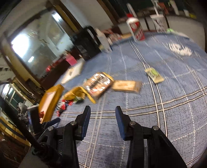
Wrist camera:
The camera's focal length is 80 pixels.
> Camera-to-spot at (98, 62) range? A rough figure will do.
~449 millimetres
> Tell me the distance from the viewpoint to the biscuit pack seen at (99, 84). A rough figure will do.
~256 millimetres
> Which one is farther, camera-wise: the spot at (108, 46) or the spot at (81, 143)?
the spot at (108, 46)
> So how far away from us is the spot at (63, 148) in this picture? A rough figure will do.
~45 millimetres
> Am I right that the spot at (40, 111) is closer to the camera than the spot at (133, 28), or not?
no
> Tell me if the spot at (68, 95) is beyond 100 millimetres from the camera.
yes
